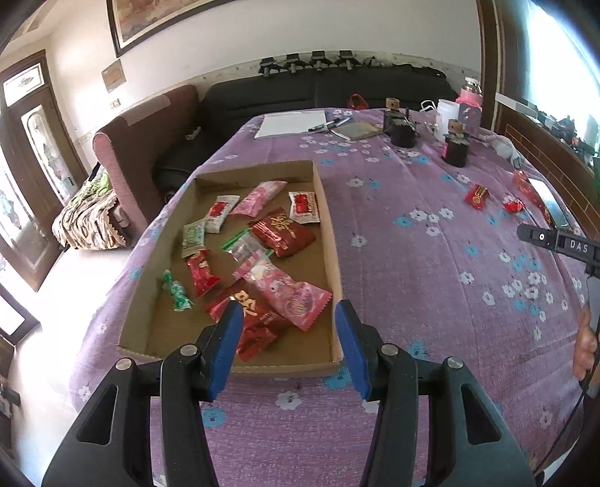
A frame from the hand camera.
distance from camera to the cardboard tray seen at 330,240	226 mm
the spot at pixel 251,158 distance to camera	448 mm
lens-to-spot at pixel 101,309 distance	226 mm
